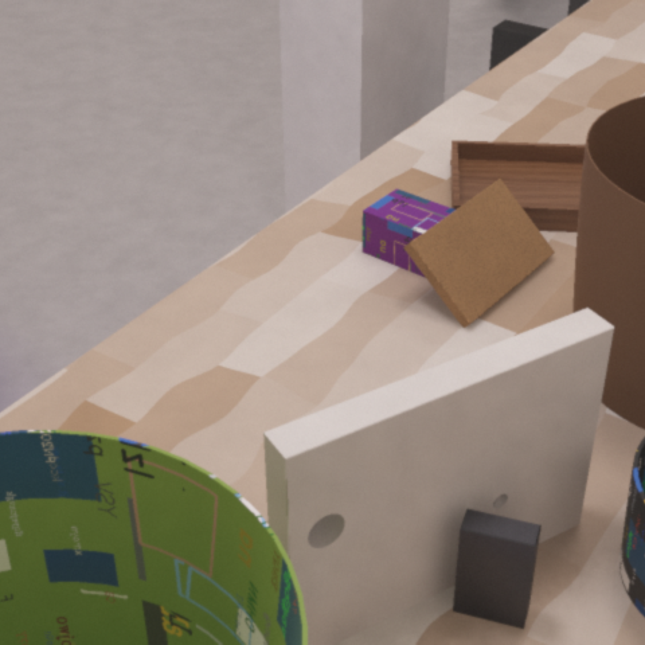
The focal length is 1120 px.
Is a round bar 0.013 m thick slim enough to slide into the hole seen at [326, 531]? yes
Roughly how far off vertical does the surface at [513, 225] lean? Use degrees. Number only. 49
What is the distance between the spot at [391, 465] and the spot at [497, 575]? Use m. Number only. 0.106
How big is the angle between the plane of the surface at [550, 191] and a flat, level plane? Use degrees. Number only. 0
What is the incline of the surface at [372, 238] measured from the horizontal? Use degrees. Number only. 90
